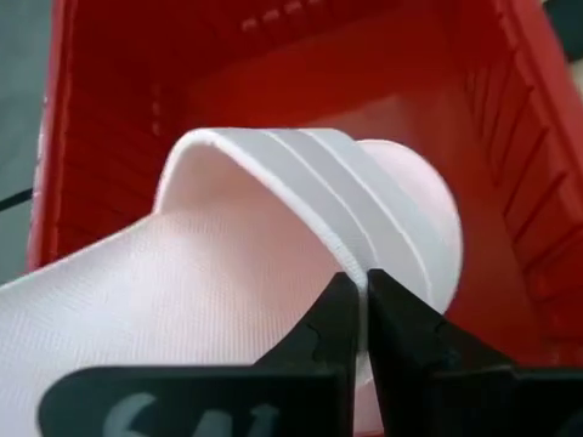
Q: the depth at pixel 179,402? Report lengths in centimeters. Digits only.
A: 3.6
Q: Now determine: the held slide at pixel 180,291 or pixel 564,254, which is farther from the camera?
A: pixel 564,254
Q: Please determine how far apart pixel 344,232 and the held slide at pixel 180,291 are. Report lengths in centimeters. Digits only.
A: 7.0
